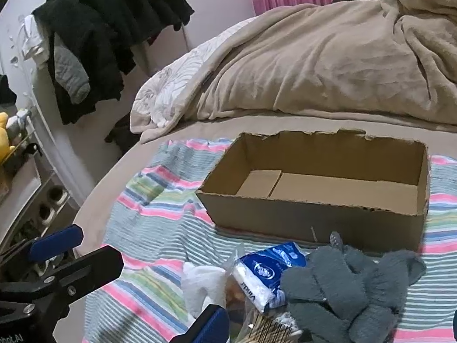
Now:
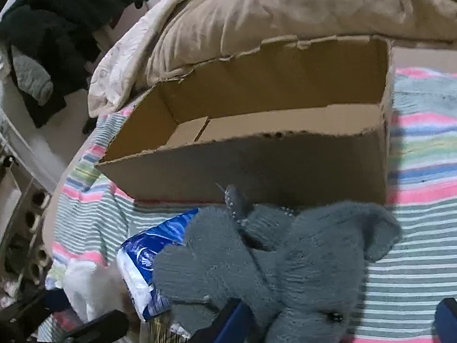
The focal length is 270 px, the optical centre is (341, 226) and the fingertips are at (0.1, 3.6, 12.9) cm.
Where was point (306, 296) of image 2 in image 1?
[385, 297]
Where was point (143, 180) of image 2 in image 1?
[238, 214]
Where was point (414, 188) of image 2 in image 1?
[434, 244]
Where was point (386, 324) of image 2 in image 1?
[415, 321]
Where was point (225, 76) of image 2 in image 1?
[304, 145]
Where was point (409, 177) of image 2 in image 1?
[431, 237]
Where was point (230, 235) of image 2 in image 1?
[342, 263]
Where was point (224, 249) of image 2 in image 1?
[339, 270]
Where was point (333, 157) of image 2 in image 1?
[398, 225]
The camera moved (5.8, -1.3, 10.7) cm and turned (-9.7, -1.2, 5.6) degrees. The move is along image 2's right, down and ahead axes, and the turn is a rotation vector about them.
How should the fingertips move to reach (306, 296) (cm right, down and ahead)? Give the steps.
In image 1: (385, 297)
Lens distortion: small
Corrected for the turn = (385, 297) rotated by (9.7, 1.2, -5.6) degrees = (394, 245)
Parallax in x = 394 - 306 = 88 px
Pixels from centre = 394 - 341 = 53 px
Depth = (focal length * move right - pixels from centre * move ahead) / parallax = (270 * 5.8 - 53 * 10.7) / 88 = (1566 - 567.1) / 88 = 998.9 / 88 = 11.4 cm
Right of the camera = (x - centre x) * depth / focal length = (306 - 341) * 11.4 / 270 = -1.5 cm
Down from the camera = (y - centre y) * depth / focal length = (296 - 226) * 11.4 / 270 = 3.0 cm
Offset = (right, down, depth) - fingertips = (-1.5, 3.0, 11.4) - (0.1, 3.6, 12.9) = (-1.6, -0.6, -1.5) cm
Would the fingertips close on that exact spot? yes
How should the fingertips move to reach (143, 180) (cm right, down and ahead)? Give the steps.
In image 1: (238, 214)
Lens distortion: too large to triangulate
Depth ≈ 17.6 cm
Right of the camera ≈ -16.3 cm
Down from the camera ≈ -3.8 cm
Offset = (right, down, depth) - fingertips = (-16.3, -3.8, 17.6) - (0.1, 3.6, 12.9) = (-16.4, -7.4, 4.7) cm
Would the fingertips close on that exact spot? no
